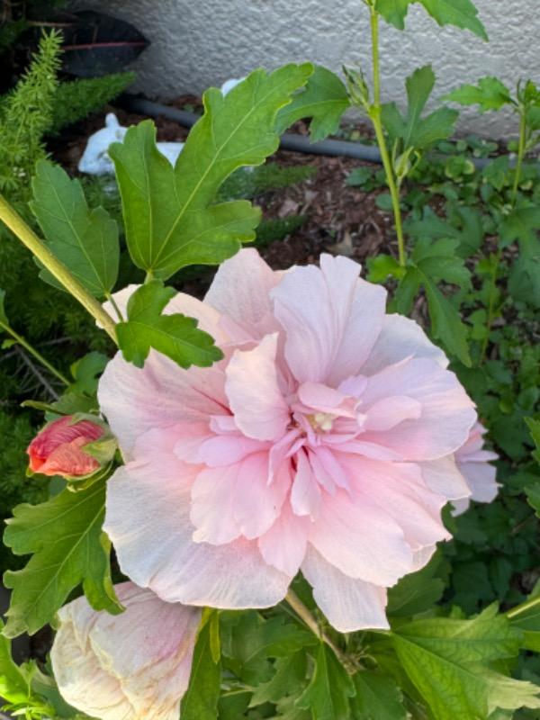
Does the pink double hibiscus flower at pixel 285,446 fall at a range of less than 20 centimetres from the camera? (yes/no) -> No
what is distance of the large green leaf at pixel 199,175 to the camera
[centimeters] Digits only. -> 33.8
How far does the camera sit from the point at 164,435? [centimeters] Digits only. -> 32.7
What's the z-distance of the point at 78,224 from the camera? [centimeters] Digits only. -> 34.8
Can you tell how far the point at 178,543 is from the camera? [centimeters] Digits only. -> 32.9
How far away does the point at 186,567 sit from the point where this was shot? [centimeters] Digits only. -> 32.8
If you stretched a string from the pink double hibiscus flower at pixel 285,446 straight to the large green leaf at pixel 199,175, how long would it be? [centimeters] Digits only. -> 7.9
